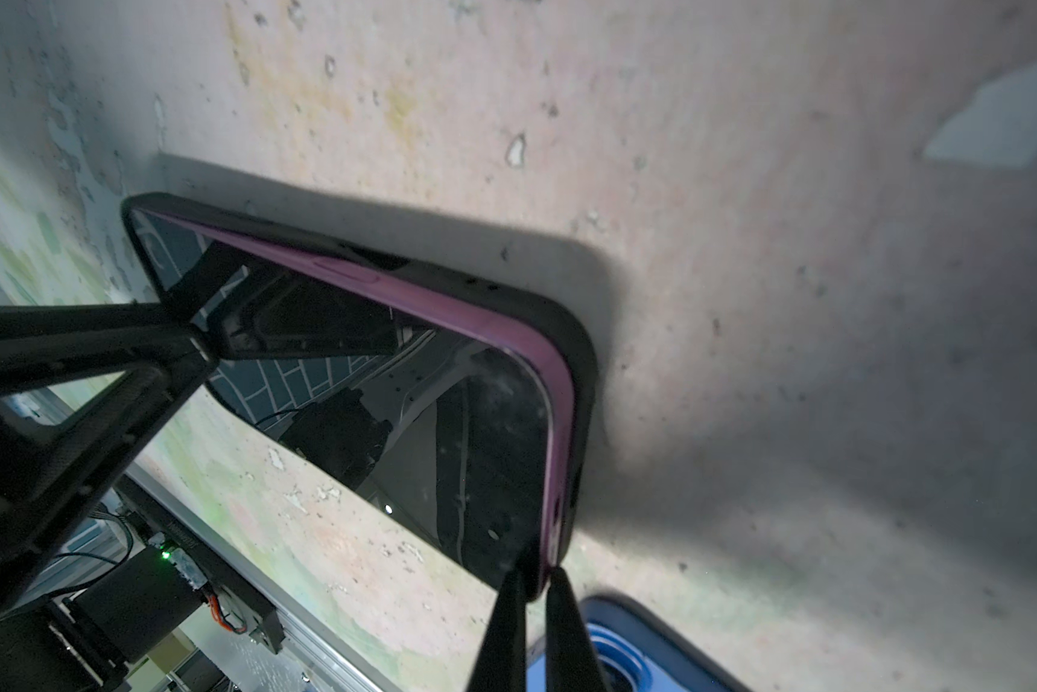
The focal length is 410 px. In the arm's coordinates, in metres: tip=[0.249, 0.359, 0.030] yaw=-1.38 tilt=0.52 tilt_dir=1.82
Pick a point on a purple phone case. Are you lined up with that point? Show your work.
Purple phone case: pixel (497, 329)
Going straight down, the gripper lands at: (557, 531)
Error right in the image ~ -0.007 m
Error up in the image ~ 0.059 m
Image right, in the arm's axes = (cos(yaw), sin(yaw)) = (cos(-1.38), sin(-1.38)) = (0.190, -0.982)
Image up, in the arm's axes = (-sin(yaw), cos(yaw)) = (0.982, 0.190)
Move = error right * image right + error up * image up = -0.007 * (0.190, -0.982) + 0.059 * (0.982, 0.190) = (0.057, 0.018) m
Goal = tip + move = (0.249, 0.359) + (0.057, 0.018) = (0.306, 0.377) m
Distance to move = sqrt(0.057**2 + 0.018**2) = 0.060 m
Lined up (within 0.02 m)? 0.060 >= 0.02, so no
